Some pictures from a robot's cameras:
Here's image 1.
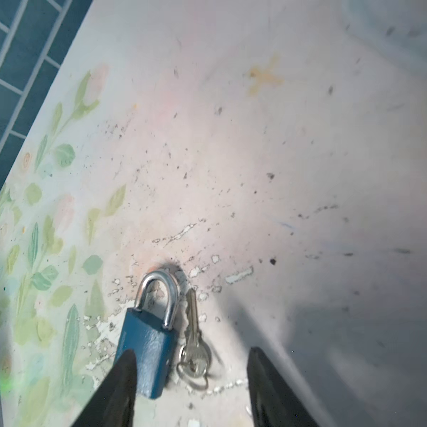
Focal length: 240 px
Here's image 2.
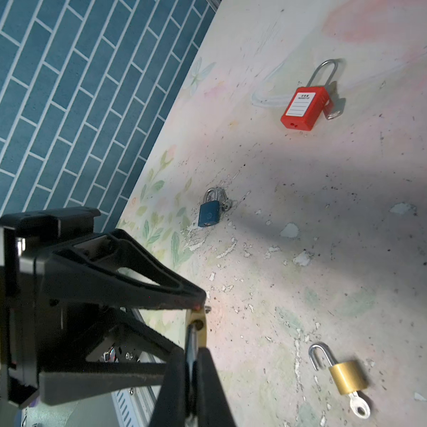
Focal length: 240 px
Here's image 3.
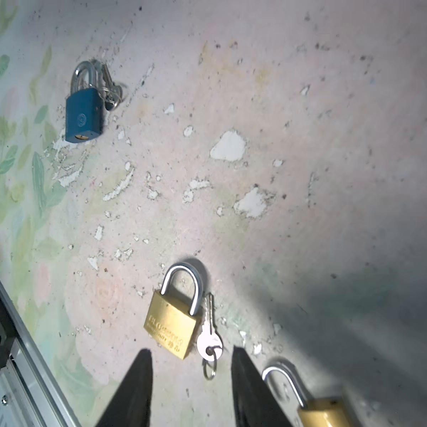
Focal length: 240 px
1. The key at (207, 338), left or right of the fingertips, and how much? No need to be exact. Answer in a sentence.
The horizontal offset in the image from the tool tip to the key at (207, 338) is 13 millimetres right.
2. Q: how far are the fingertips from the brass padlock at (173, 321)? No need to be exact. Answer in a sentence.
The gap from the gripper tips to the brass padlock at (173, 321) is around 57 millimetres.
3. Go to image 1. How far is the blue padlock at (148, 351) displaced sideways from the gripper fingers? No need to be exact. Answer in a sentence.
Measured left/right from the fingertips, the blue padlock at (148, 351) sits 21 millimetres left.
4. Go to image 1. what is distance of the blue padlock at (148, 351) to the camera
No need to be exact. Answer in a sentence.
The z-distance from the camera to the blue padlock at (148, 351) is 135 millimetres.
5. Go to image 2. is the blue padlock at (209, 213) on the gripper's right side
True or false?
true
